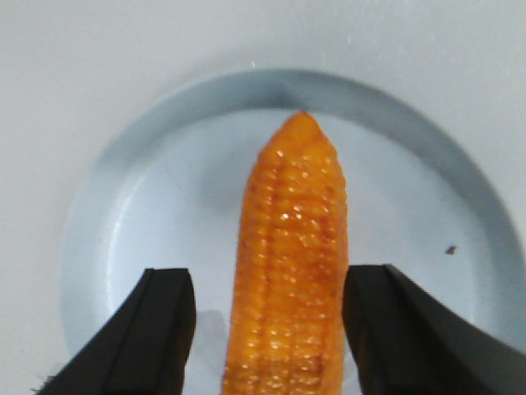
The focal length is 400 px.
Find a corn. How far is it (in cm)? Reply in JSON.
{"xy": [285, 343], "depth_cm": 13.2}
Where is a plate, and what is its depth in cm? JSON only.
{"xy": [159, 202], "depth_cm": 17.8}
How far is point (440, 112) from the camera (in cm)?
15.3
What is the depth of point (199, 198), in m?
0.175
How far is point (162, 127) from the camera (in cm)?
17.5
